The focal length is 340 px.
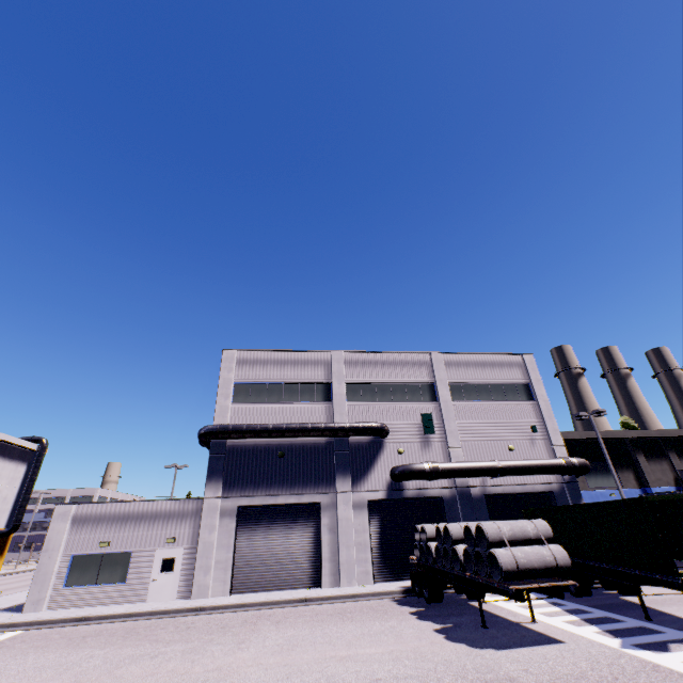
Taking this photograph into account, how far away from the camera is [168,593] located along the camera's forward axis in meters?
18.3

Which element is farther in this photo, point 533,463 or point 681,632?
point 533,463

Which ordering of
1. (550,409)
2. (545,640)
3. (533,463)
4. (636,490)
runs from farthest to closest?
1. (636,490)
2. (550,409)
3. (533,463)
4. (545,640)

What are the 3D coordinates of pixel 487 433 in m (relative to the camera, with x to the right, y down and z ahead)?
(10.63, 6.74, 24.92)

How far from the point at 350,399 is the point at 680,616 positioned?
17.9 m

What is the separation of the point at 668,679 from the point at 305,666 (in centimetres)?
843

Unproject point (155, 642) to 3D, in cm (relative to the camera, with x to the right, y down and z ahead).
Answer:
(-657, 1064, 1205)

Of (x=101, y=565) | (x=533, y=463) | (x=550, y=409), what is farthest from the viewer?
(x=550, y=409)

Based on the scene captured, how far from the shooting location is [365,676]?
8.46 metres

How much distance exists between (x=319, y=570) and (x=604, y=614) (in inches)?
535

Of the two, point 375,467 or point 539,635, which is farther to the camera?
point 375,467

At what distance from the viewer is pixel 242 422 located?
23.1m

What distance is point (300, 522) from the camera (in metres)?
20.9

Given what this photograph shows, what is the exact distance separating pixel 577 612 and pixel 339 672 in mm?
10046

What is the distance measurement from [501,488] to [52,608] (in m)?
26.4

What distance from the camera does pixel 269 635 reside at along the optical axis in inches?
479

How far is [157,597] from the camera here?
59.7ft

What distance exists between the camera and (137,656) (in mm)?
10750

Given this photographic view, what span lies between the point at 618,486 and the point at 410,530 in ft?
51.7

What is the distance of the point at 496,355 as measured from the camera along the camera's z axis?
28297mm

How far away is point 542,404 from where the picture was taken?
2641 cm

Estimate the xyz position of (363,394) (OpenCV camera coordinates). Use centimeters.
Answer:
(162, 391, 2528)

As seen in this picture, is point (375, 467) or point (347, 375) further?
point (347, 375)
